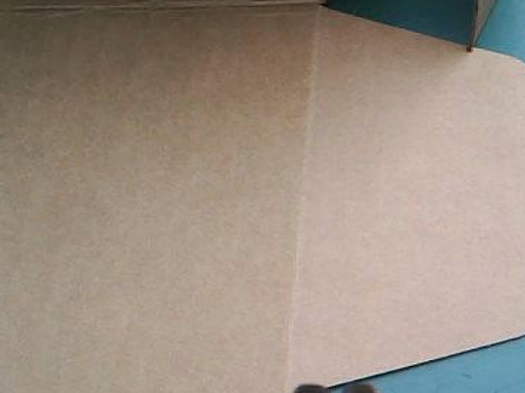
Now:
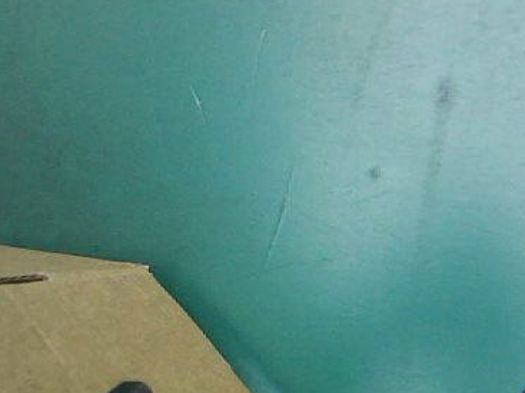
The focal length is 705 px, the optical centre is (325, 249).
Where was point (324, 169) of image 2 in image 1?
out of view
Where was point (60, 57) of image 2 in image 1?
out of view
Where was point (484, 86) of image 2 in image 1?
out of view
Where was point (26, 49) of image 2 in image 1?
out of view
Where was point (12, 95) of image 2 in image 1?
out of view
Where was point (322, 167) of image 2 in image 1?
out of view
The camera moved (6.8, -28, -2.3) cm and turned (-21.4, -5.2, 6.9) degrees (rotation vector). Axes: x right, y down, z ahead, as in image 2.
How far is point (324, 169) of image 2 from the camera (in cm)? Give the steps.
In image 1: out of view, so can't triangulate
Depth ≈ 26.3 cm
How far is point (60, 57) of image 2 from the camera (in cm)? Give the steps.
In image 1: out of view, so can't triangulate
Depth ≈ 28.5 cm
